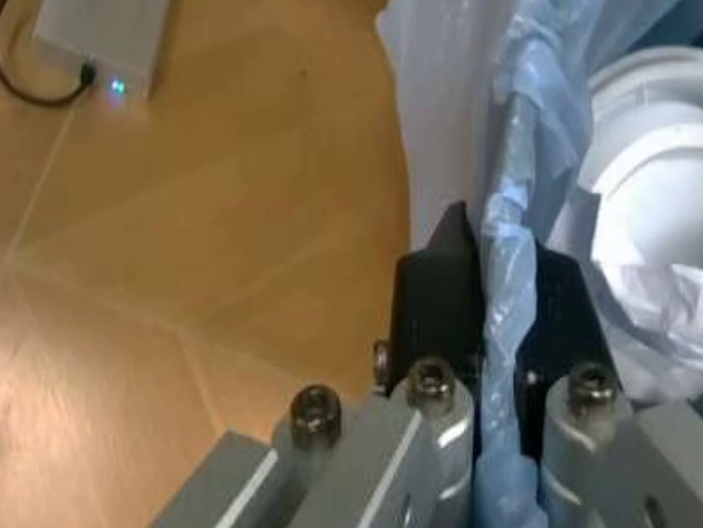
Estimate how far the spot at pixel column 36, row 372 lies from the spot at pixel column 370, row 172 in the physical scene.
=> 45.7 cm.
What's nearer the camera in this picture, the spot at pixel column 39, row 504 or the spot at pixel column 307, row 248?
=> The spot at pixel column 39, row 504.
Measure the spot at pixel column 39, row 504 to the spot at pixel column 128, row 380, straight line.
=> 12.3 cm.
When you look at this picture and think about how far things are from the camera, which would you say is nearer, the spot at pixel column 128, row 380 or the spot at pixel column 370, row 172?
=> The spot at pixel column 128, row 380.
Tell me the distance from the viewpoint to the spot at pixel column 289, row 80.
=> 85.4 cm.
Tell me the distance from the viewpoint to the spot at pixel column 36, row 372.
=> 68.0 cm.
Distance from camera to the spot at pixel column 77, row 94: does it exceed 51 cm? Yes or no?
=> Yes.
